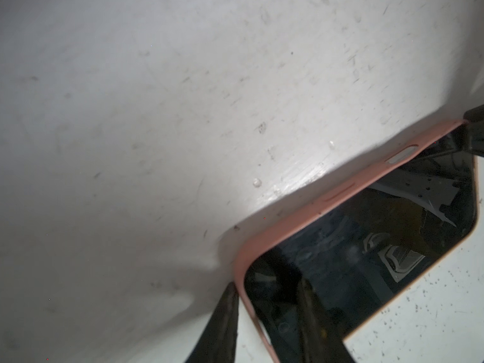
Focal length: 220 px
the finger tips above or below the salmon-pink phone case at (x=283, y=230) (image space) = below
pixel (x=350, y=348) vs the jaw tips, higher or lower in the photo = lower
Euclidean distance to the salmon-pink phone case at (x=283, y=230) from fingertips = 0.030 m
